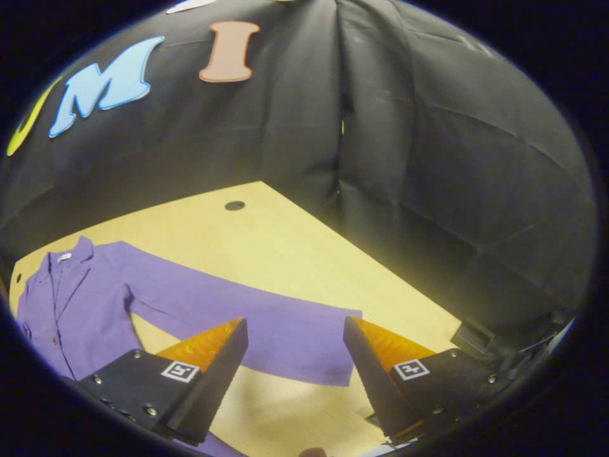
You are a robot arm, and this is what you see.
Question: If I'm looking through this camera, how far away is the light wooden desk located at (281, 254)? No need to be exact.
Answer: around 14in

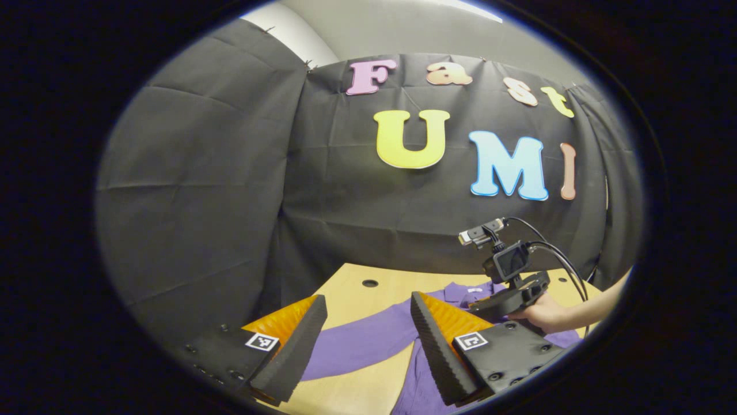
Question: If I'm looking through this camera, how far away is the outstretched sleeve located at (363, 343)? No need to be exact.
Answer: around 12in

